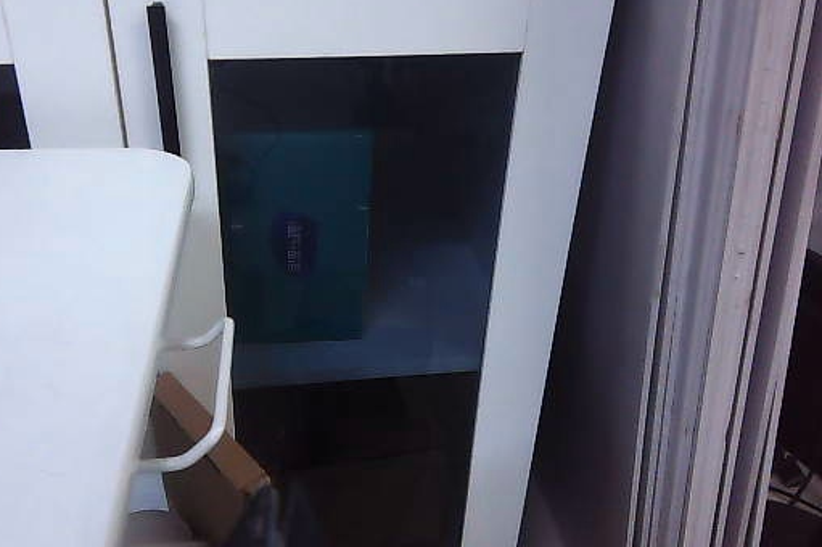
Question: need width of the teal box located at (295, 189)
No need to be exact. Use a full sentence.
Answer: To fit around the teal box located at (295, 189), the fingers should spread 13cm.

Question: Say which is more distant from the camera: the handle located at (155, 12) or the teal box located at (295, 189). Use a full sentence.
Answer: Seen from the camera, of the handle located at (155, 12) and the teal box located at (295, 189) the further one is the teal box.

